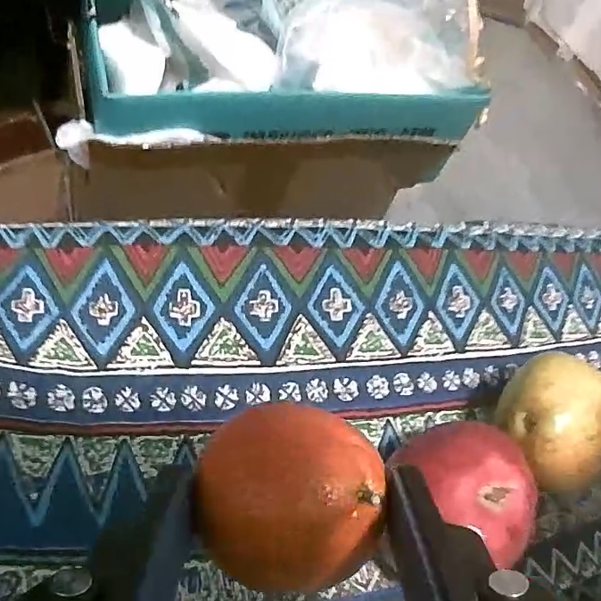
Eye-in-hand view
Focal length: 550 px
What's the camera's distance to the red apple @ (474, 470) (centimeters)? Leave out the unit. 19.0
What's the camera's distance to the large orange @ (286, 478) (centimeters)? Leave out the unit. 10.5
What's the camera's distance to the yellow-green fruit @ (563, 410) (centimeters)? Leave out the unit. 21.2
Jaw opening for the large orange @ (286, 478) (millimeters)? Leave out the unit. 38
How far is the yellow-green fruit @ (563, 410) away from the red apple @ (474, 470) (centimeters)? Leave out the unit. 5.7
